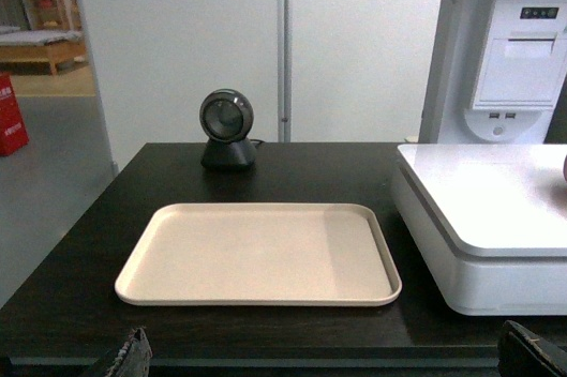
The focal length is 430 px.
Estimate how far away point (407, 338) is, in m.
0.397
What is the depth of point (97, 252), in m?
0.533
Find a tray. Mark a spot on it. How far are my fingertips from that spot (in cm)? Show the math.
Where the fingertips would meet: pixel (320, 341), depth ≈ 10.0 cm
Tray: pixel (243, 253), depth ≈ 52.6 cm
Ahead = object depth - fingertip depth = 52.6 - 10.0 = 42.6 cm
Right of the fingertips ≈ -5.6 cm
Down from the fingertips ≈ -1.2 cm
Total distance = √(ahead² + right² + down²) = √(42.6² + (-5.6)² + (-1.2)²) = 43.0 cm
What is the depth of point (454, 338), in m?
0.396
